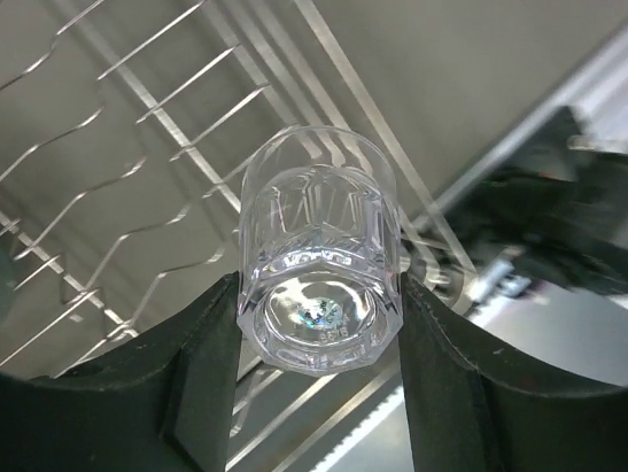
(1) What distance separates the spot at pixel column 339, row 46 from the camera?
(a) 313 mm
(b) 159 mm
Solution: (a)
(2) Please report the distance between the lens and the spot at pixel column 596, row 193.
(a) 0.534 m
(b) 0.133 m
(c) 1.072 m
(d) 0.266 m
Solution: (d)
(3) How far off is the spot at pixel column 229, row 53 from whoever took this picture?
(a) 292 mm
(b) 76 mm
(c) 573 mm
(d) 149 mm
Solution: (a)
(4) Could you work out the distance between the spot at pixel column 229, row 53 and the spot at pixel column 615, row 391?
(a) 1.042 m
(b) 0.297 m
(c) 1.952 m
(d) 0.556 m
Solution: (b)
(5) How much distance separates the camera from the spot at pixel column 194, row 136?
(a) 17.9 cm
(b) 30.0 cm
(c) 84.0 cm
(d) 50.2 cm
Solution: (b)
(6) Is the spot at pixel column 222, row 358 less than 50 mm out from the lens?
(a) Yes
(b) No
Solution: (b)
